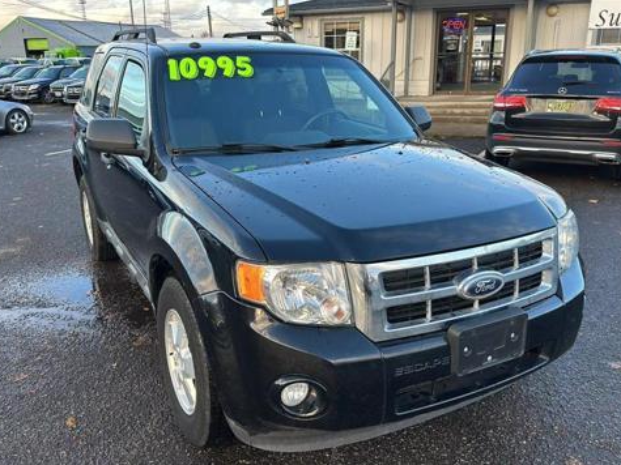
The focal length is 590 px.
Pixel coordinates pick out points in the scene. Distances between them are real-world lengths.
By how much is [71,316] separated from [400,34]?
1512 centimetres

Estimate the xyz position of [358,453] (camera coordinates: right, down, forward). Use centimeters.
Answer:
(22, 99, 262)

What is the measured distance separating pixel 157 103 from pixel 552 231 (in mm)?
2107

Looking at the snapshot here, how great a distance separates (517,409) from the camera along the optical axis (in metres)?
2.93

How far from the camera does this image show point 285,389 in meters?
2.09

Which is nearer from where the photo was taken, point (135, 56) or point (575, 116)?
point (135, 56)

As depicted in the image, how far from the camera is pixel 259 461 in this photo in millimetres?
2571

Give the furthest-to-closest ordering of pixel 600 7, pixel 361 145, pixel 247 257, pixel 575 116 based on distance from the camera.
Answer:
pixel 600 7
pixel 575 116
pixel 361 145
pixel 247 257

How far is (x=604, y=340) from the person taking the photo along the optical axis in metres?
3.60

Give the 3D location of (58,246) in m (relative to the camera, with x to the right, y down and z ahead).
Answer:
(-2.47, 0.13, 5.75)

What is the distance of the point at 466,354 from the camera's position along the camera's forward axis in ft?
7.17

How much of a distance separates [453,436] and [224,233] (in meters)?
1.47

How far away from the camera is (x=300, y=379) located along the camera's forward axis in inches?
81.0

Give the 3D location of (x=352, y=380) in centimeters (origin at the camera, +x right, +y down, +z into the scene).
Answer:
(15, 52, 204)

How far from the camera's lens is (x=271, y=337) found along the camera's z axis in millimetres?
2054

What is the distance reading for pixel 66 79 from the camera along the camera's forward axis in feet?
75.9

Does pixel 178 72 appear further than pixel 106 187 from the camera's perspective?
No

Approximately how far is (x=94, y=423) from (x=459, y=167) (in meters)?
2.19

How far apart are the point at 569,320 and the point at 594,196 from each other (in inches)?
204

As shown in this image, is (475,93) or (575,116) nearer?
(575,116)

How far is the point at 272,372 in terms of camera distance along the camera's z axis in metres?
2.08

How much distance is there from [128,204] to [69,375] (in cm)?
103

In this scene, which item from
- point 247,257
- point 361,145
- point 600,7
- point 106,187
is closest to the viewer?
point 247,257
